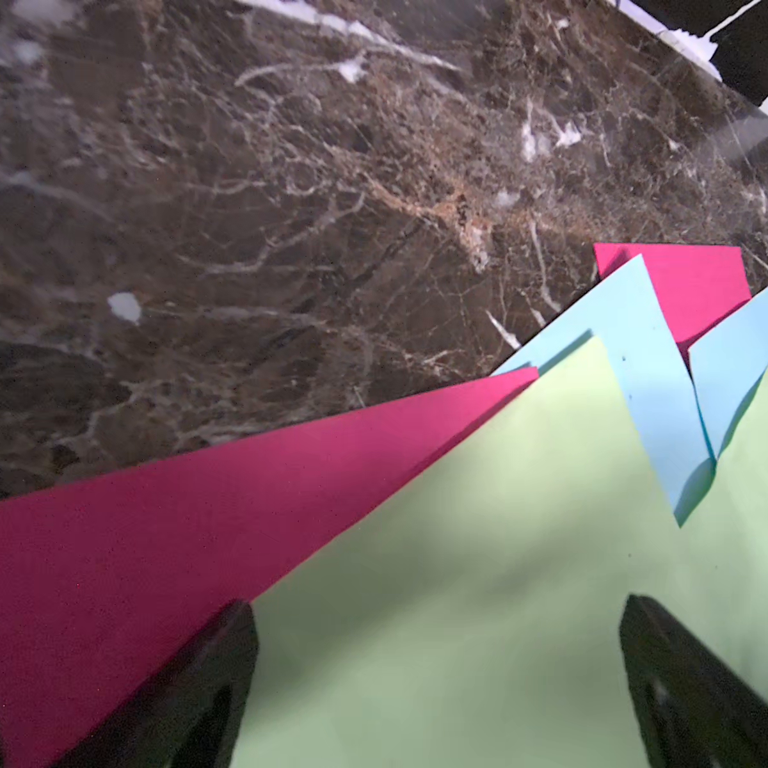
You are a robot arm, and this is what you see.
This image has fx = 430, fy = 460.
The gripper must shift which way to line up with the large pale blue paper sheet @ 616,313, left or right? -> Right.
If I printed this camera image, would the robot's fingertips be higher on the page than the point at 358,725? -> Yes.
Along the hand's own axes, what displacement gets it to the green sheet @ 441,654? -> 0.2 cm right; 3.1 cm down; 1.1 cm forward.
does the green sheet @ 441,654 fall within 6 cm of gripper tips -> Yes.
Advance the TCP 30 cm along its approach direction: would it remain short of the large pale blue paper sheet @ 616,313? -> No.
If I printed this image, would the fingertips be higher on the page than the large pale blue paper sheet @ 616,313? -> No.
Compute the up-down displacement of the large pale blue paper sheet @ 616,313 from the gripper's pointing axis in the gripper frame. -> 2.4 cm up.
